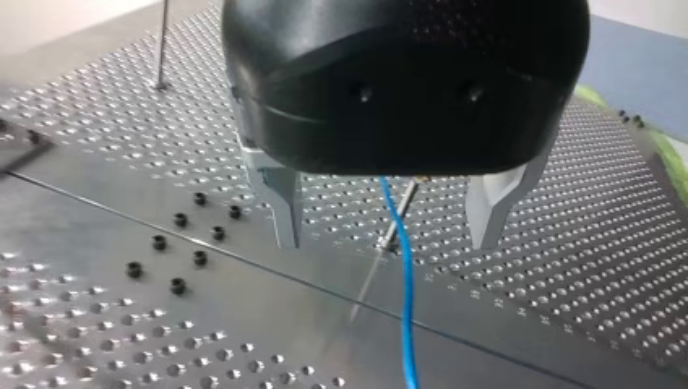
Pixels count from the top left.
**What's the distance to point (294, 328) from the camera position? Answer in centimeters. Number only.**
32.3

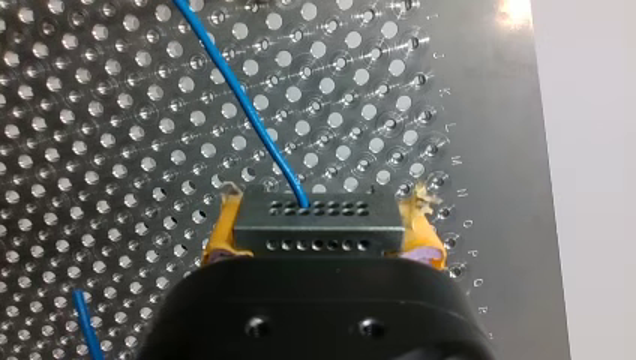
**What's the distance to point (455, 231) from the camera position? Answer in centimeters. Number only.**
27.4

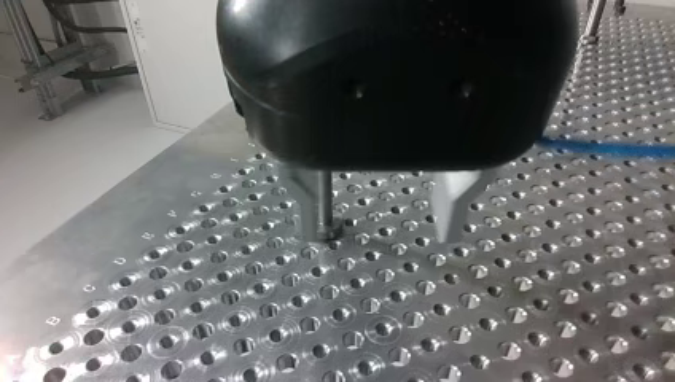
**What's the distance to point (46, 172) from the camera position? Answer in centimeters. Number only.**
155.4

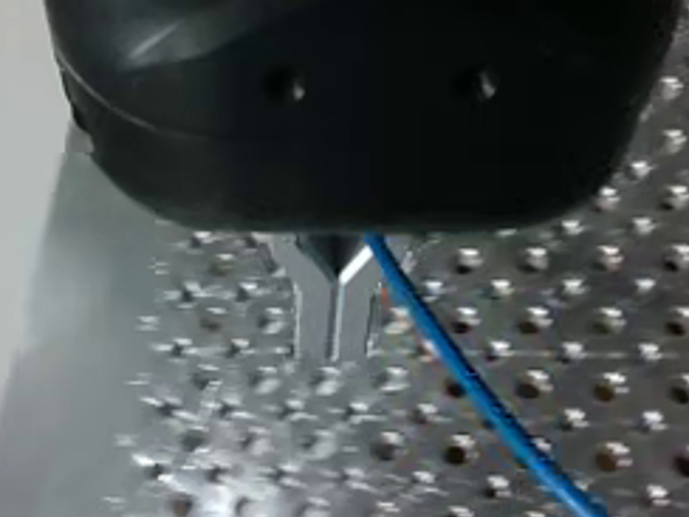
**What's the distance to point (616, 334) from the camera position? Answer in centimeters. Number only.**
25.4

